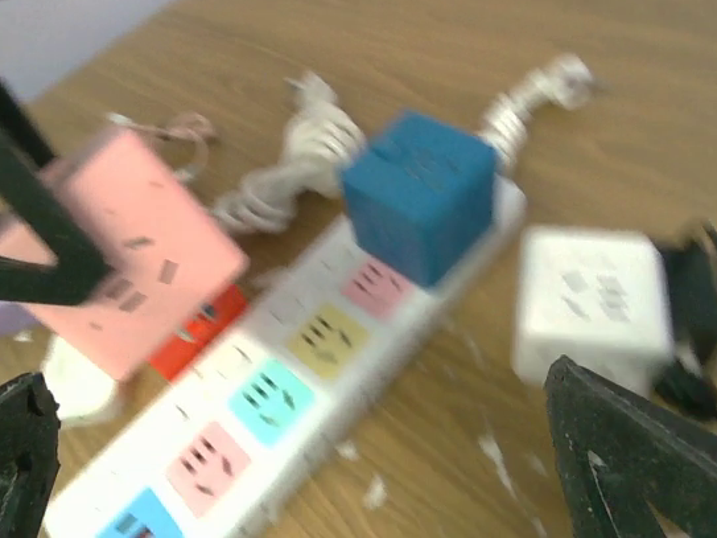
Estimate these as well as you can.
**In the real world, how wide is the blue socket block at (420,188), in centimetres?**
8.3

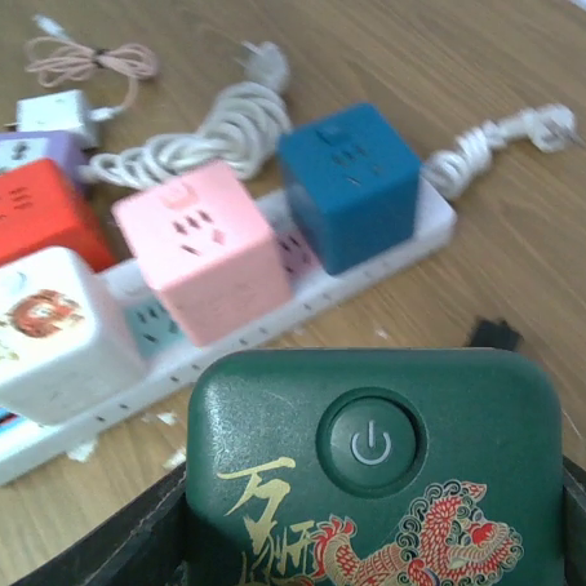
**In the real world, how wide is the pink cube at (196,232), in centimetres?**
5.9

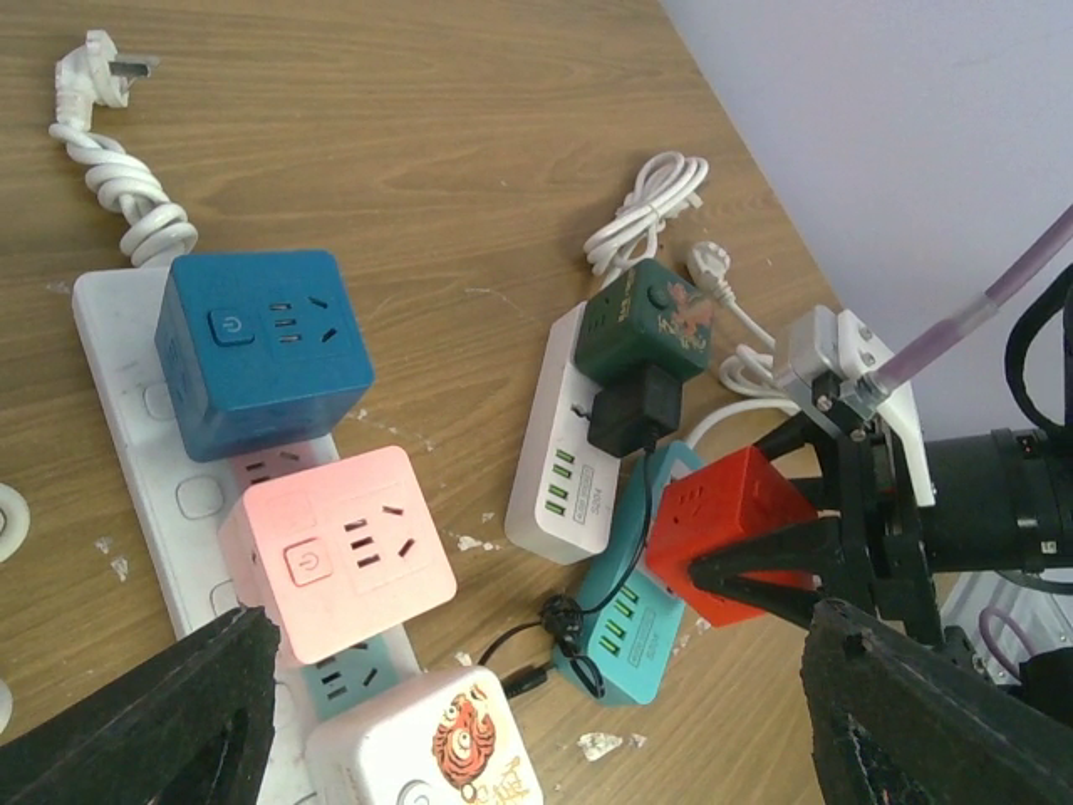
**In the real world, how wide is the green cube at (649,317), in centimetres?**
7.4

